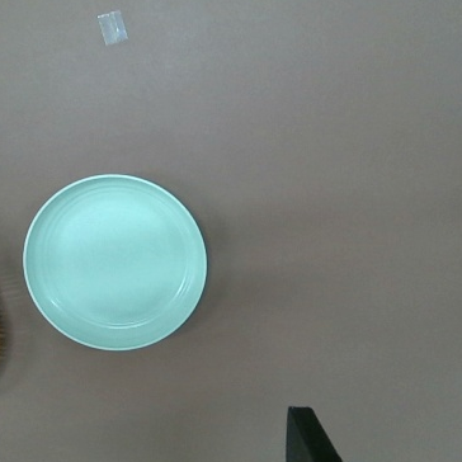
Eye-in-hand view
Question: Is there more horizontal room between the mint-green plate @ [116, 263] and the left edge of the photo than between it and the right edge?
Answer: No.

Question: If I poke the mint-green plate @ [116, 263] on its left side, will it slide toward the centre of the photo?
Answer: Yes.

